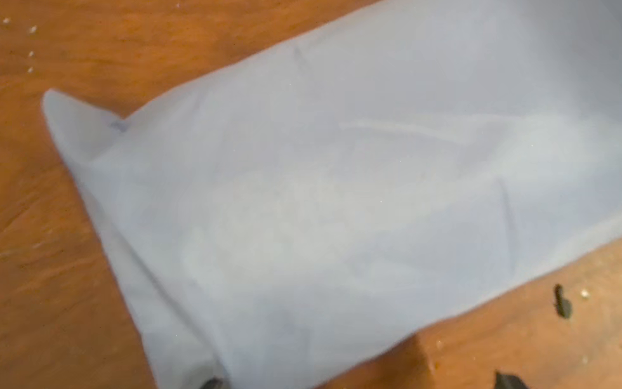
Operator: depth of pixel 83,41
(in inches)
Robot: 5.5 in
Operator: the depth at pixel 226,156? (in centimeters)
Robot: 11.7 cm
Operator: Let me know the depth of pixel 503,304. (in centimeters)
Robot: 12.1 cm
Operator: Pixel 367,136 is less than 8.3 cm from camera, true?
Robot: nope
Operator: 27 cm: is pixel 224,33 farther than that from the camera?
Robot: nope
